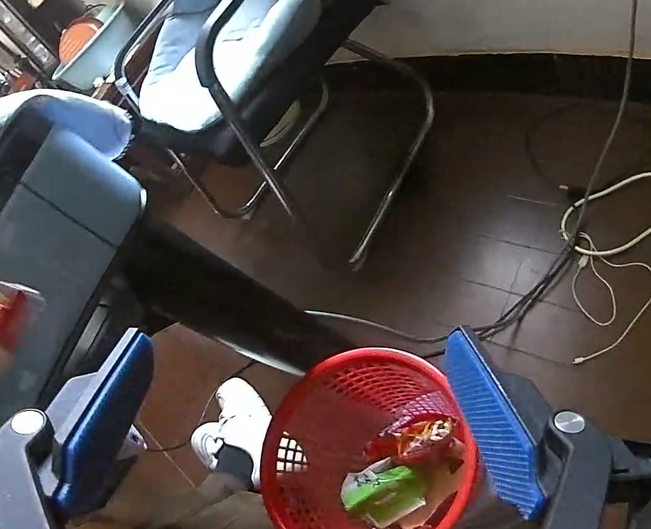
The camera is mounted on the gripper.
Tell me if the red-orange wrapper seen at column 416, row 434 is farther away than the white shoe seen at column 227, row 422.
no
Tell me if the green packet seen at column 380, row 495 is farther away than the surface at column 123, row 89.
no
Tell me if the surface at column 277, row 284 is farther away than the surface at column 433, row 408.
yes
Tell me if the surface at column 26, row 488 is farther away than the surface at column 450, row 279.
no
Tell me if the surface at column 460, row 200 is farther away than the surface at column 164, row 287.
yes
